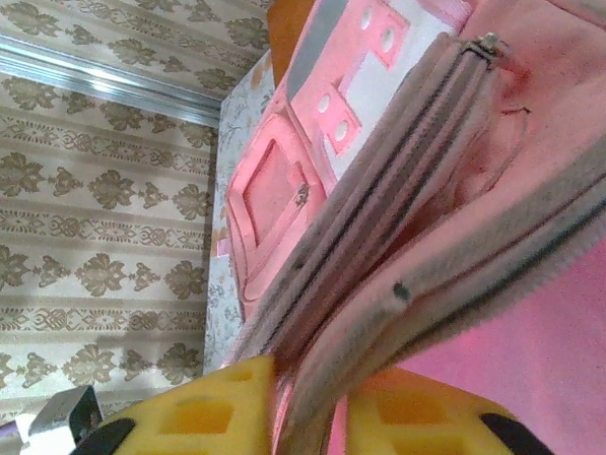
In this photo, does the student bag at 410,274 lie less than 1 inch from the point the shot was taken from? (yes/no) no
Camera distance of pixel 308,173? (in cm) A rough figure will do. approx. 29 centimetres
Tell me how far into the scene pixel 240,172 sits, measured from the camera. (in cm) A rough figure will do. approx. 39 centimetres
